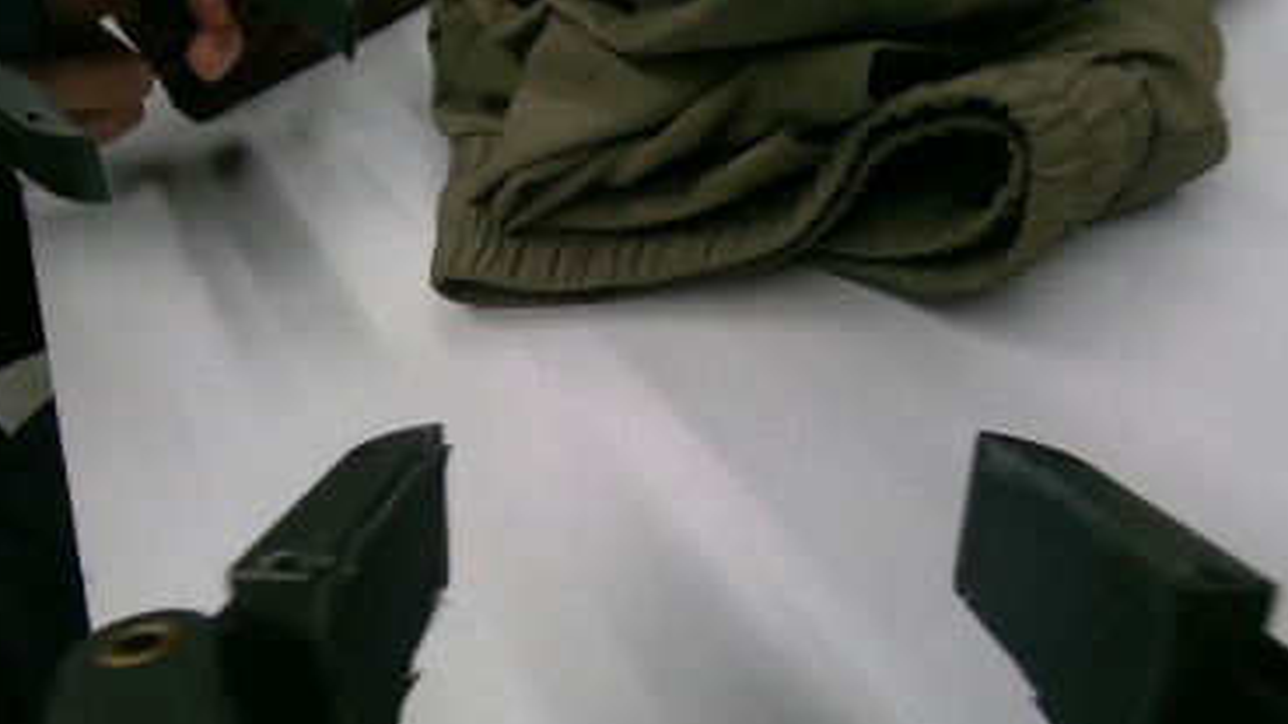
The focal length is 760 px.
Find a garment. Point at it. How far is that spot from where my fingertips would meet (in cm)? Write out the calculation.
Where the fingertips would meet: at (689, 475), depth ≈ 11.2 cm
Garment: at (817, 138), depth ≈ 15.6 cm
Forward = object depth - fingertip depth = 15.6 - 11.2 = 4.4 cm
Right of the fingertips ≈ 3.0 cm
Down from the fingertips ≈ -6.6 cm
Distance = √(forward² + right² + down²) = √(4.4² + 3.0² + (-6.6)²) = 8.5 cm
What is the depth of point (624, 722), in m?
0.142
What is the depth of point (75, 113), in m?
0.264
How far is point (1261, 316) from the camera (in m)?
0.158
